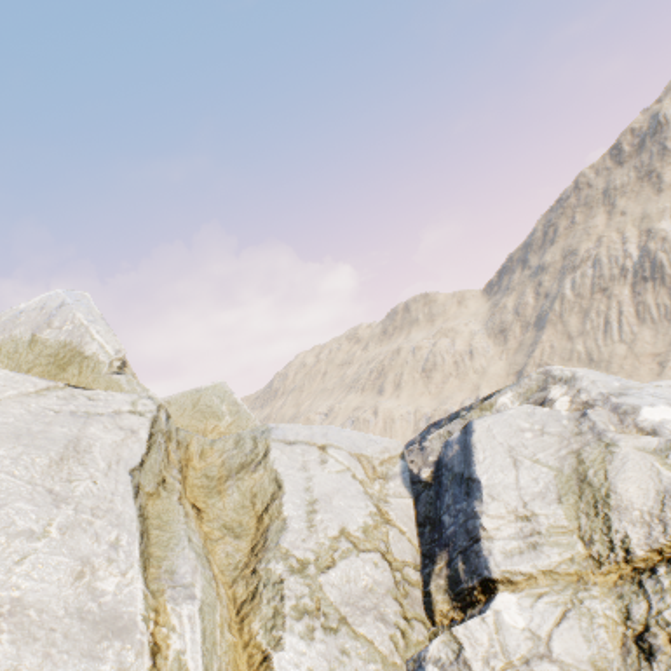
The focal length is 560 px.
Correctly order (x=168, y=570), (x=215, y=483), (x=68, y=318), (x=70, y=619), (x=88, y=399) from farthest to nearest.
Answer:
(x=68, y=318)
(x=215, y=483)
(x=88, y=399)
(x=168, y=570)
(x=70, y=619)

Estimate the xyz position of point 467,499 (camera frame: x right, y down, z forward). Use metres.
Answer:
(2.04, 2.64, 8.98)

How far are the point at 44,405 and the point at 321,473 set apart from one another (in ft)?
16.4

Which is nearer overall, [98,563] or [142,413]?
[98,563]

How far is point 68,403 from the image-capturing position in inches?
340

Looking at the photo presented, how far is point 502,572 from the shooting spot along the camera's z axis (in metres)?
7.77

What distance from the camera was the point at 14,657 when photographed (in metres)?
4.85

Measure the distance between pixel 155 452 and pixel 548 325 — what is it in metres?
75.7

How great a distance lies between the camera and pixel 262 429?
1078cm

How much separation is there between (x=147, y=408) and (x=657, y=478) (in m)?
7.78

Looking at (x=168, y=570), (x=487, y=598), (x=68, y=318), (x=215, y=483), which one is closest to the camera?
(x=168, y=570)

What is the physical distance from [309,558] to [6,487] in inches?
175

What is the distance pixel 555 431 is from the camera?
947 cm

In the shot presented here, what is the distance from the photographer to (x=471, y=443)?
9635 millimetres

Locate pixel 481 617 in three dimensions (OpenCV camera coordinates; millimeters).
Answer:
(1864, 3698, 7262)

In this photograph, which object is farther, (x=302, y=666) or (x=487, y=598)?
(x=487, y=598)

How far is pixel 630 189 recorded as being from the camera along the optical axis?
287 ft

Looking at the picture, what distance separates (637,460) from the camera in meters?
8.38

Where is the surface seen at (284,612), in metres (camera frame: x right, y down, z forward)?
(-0.70, 3.76, 7.23)

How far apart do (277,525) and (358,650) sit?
2232 mm

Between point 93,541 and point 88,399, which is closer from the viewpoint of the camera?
point 93,541

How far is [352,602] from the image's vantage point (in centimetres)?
803

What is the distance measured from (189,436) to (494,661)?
6308 millimetres
